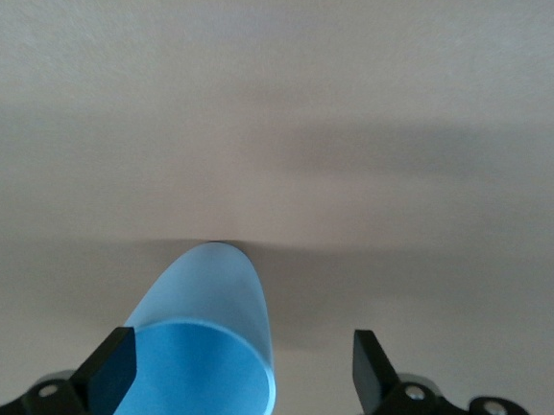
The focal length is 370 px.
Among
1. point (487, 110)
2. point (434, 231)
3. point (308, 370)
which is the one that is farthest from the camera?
point (308, 370)

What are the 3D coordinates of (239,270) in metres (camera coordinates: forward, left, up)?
(0.216, 0.022, -0.037)

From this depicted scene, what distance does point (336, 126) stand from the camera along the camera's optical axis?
0.225 metres

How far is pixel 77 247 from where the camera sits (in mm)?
247

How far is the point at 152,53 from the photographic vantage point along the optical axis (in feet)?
0.686

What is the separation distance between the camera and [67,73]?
0.694 ft

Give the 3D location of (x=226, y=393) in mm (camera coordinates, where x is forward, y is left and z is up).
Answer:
(201, 28, -101)

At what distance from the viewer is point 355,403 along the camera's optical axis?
0.969 feet

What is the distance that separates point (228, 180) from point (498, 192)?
174mm

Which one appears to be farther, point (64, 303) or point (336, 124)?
point (64, 303)

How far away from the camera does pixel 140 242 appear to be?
0.247m

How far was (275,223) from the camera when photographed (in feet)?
0.802

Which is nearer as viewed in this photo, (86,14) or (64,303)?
(86,14)

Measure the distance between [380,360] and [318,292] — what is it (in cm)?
13.9

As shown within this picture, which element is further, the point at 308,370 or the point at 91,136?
the point at 308,370

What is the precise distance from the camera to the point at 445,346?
0.279 m

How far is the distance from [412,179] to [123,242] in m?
0.193

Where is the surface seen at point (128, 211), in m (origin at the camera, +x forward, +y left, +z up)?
(0.240, 0.097, -0.002)

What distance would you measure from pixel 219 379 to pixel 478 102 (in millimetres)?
223

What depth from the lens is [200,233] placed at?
0.246 m

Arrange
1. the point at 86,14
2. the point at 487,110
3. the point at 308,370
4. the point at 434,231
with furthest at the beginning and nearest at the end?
1. the point at 308,370
2. the point at 434,231
3. the point at 487,110
4. the point at 86,14

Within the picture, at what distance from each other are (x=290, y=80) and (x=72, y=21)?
0.414ft

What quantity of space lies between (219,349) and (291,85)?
0.167 m
